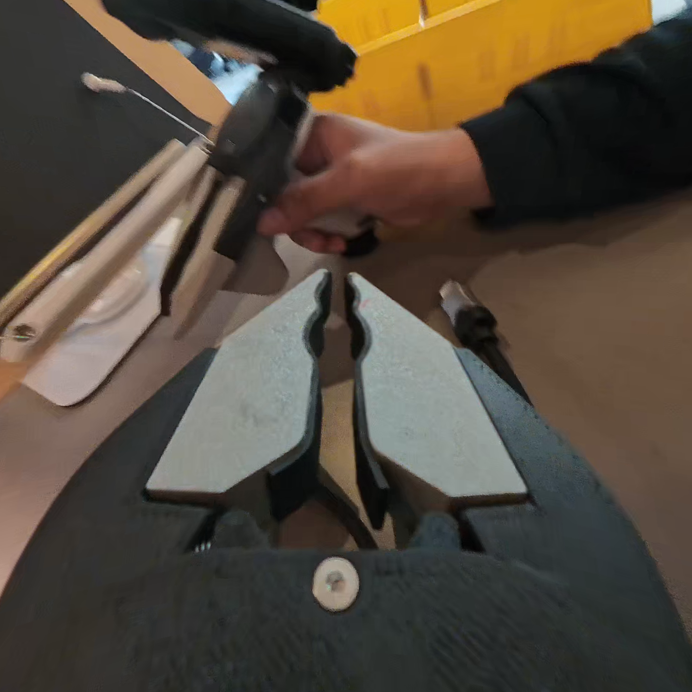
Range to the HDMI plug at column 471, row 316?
That's 0.208 m.

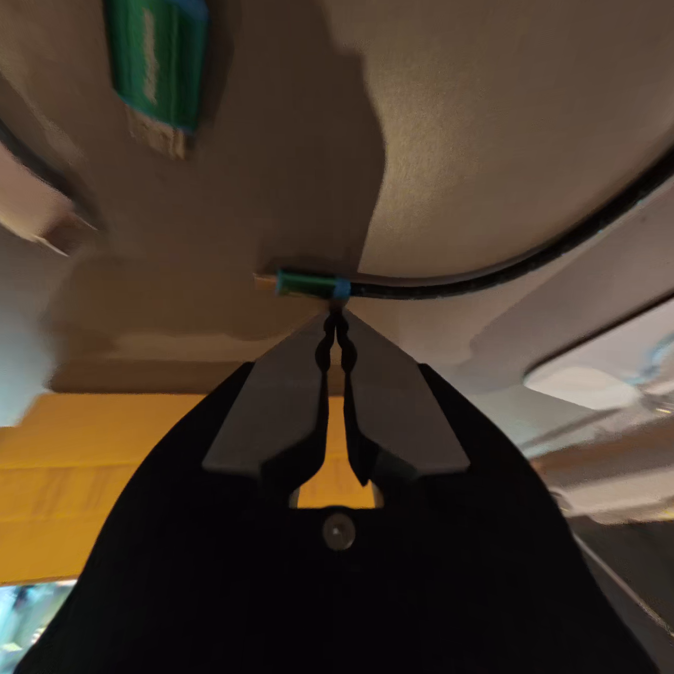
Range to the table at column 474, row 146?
That's 0.096 m.

